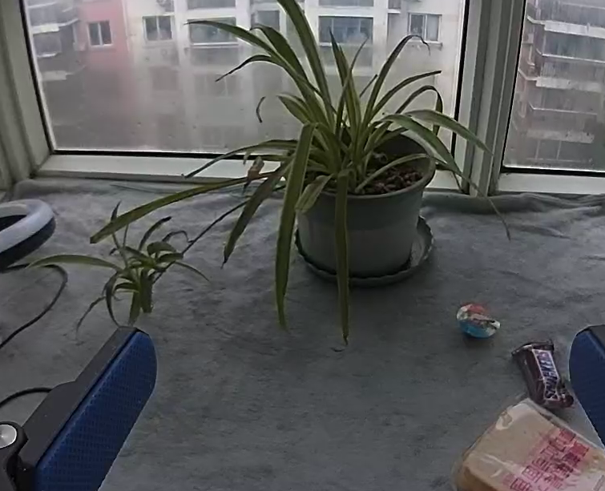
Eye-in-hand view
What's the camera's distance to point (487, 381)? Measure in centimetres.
39.7 centimetres
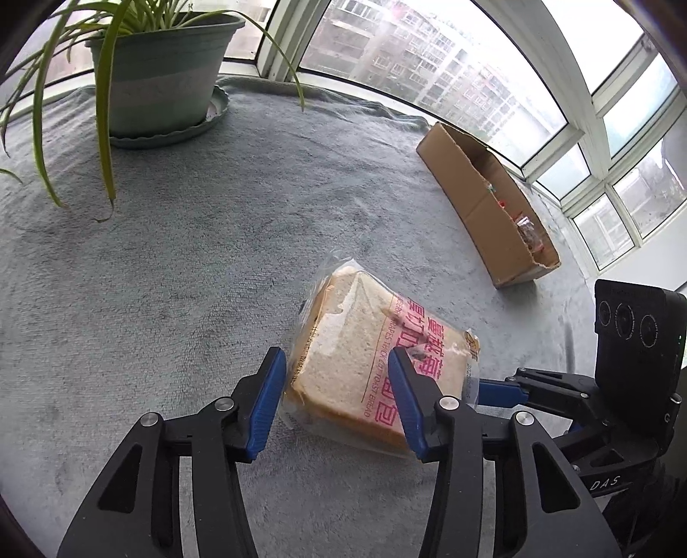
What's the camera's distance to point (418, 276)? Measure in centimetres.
23.0 centimetres
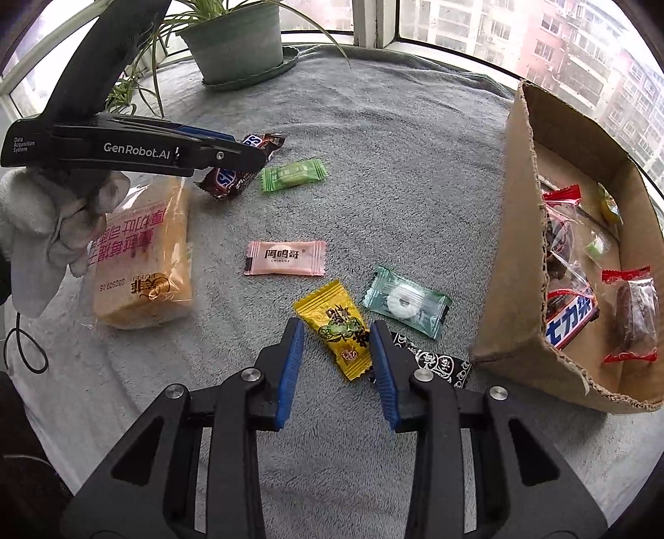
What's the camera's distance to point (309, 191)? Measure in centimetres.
17.4 centimetres
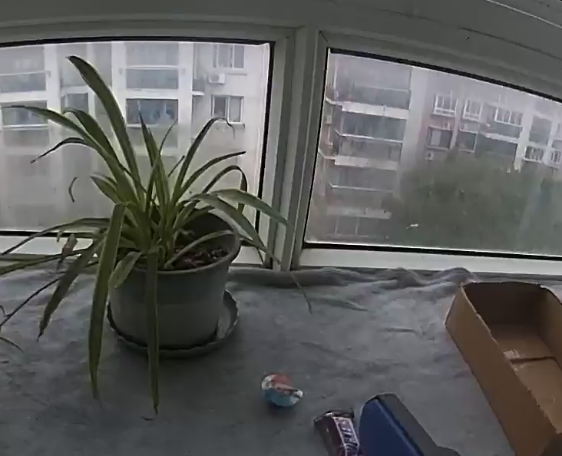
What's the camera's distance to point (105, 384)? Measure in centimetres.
42.8 centimetres
